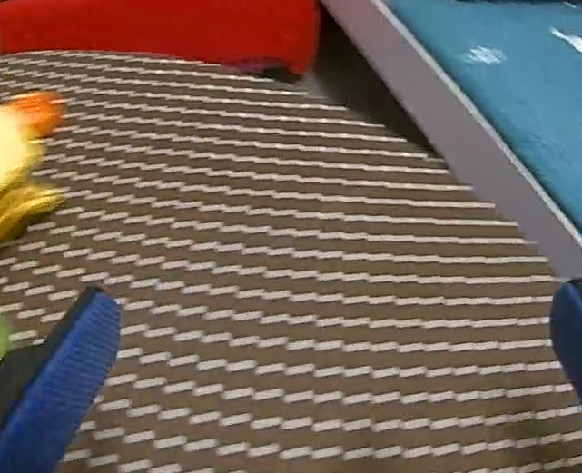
The point at (x=573, y=62) is further than the point at (x=173, y=123) by how much (cm)? Answer in JSON.
Answer:
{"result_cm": 60.9}
What's the distance between the point at (x=462, y=139) and the point at (x=524, y=440) (cm)? Answer in JSON.
Answer:
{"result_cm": 74.0}
which is nearer, the point at (x=133, y=318) or the point at (x=109, y=145)
Answer in JSON.
Answer:
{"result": "point at (x=133, y=318)"}
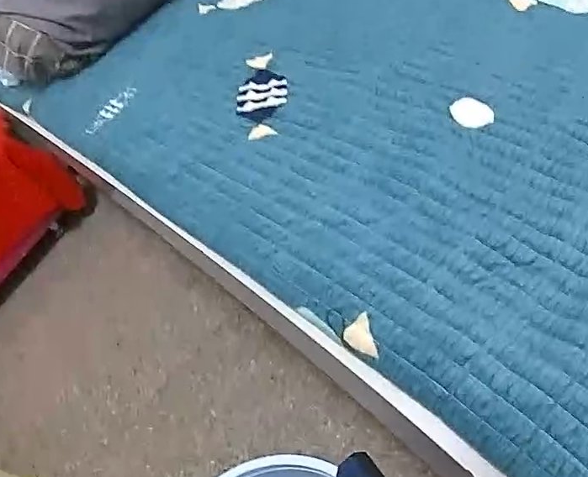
The point at (x=67, y=268) is further than the point at (x=391, y=285) by how much (cm)? Answer in JSON.
Answer:
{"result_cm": 82.2}
What's the distance between the point at (x=391, y=285) and the point at (x=586, y=416) (cm)? Answer in JSON.
Answer:
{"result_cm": 16.8}
which is nearer, the point at (x=297, y=285) or the point at (x=214, y=126)
Answer in JSON.
Answer:
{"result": "point at (x=297, y=285)"}
